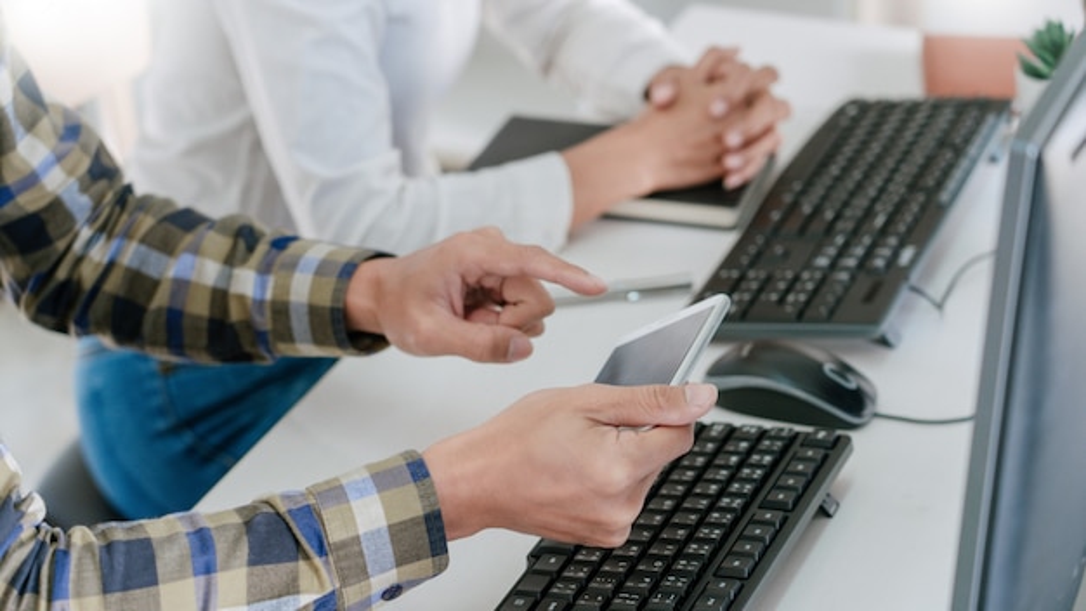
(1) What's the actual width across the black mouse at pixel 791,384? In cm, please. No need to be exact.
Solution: Approximately 6 cm.
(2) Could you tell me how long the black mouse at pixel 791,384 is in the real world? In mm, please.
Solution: My estimate is 121 mm.
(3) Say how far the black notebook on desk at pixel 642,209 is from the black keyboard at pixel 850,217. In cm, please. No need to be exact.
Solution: I get 21 cm.
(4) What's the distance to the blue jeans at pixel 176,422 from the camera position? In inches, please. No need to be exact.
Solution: The camera is 83 in from the blue jeans at pixel 176,422.
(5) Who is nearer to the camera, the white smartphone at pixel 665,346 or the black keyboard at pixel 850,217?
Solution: That would be the white smartphone.
